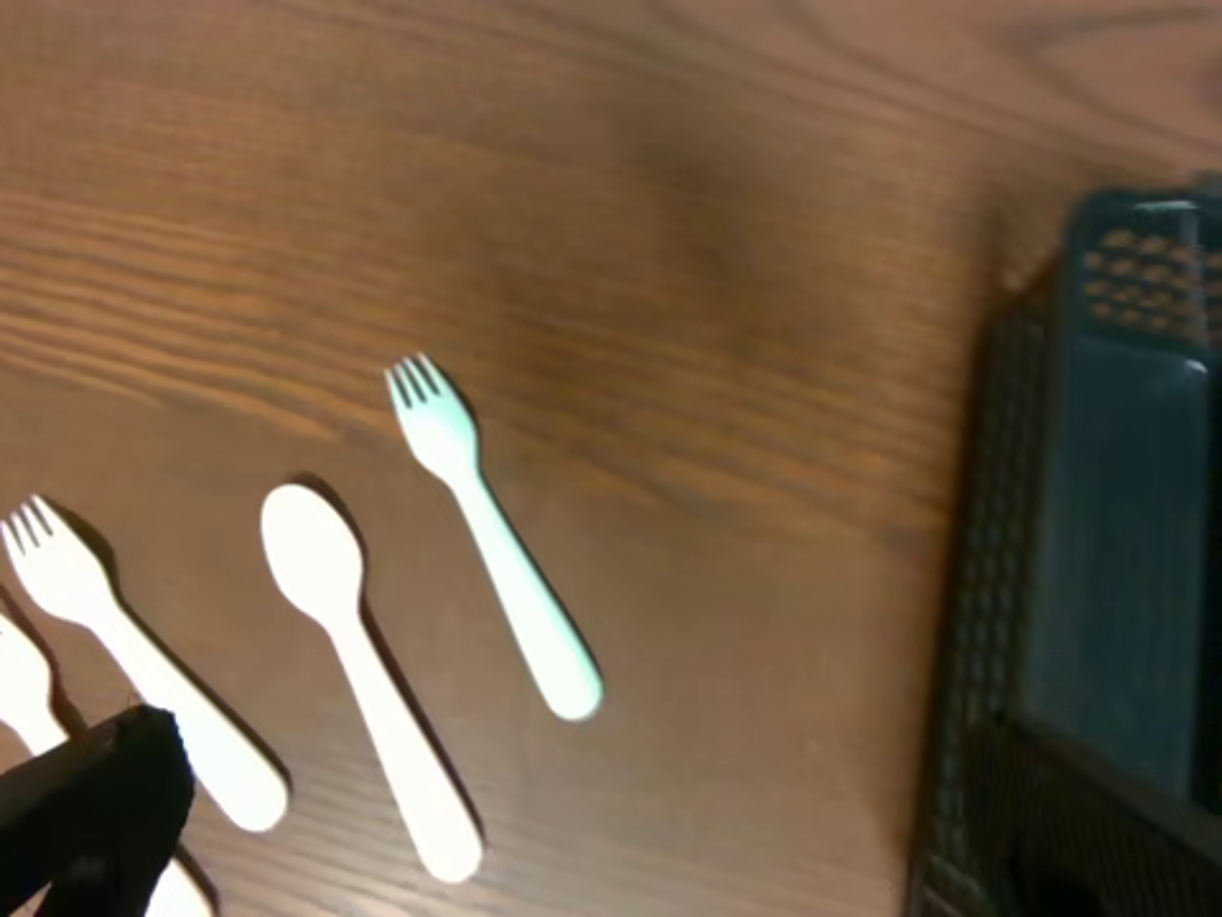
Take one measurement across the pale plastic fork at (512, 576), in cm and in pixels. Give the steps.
Actual size ≈ 16.0 cm
Edges: (404, 359), (583, 717)
Size in the image = √((583 − 404)² + (717 − 359)²) = 400 px
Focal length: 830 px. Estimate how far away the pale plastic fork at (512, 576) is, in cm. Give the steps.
Distance from the camera = focal length × actual size ÷ size in the image = 830 × 16.0 ÷ 400 = 33.2 cm
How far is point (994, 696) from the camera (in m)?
0.270
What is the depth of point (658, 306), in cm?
35.5
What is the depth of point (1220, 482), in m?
0.334
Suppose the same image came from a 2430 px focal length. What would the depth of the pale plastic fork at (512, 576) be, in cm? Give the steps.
Distance from the camera = focal length × actual size ÷ size in the image = 2430 × 16.0 ÷ 400 = 97.2 cm
